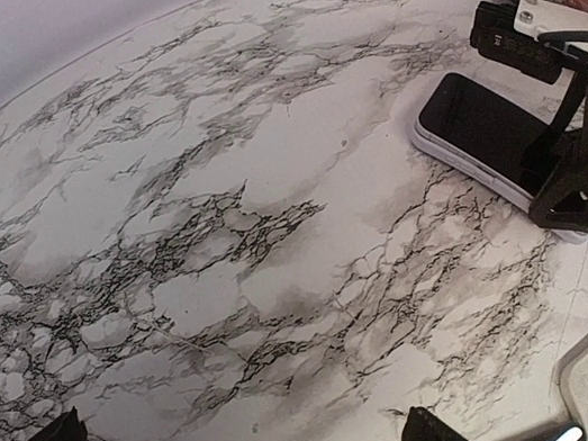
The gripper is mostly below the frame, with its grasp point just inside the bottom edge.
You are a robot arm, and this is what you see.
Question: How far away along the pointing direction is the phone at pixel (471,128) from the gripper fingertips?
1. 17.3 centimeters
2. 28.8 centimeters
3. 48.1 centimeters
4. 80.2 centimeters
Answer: 1.

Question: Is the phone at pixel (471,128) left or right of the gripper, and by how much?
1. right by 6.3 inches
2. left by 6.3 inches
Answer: 1.

